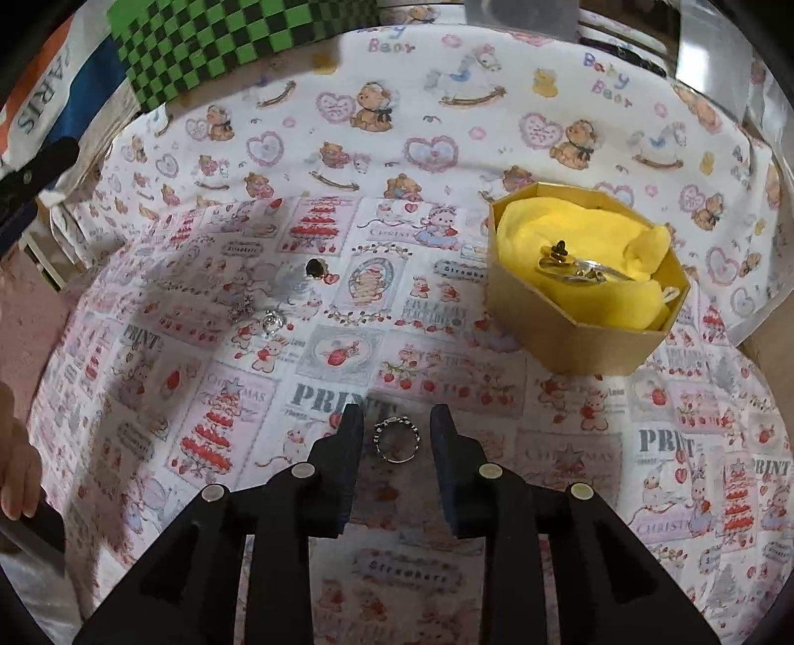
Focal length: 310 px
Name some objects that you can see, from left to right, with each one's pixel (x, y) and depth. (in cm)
silver ring: [273, 320], 17.3 cm
yellow cloth: [615, 240], 15.5 cm

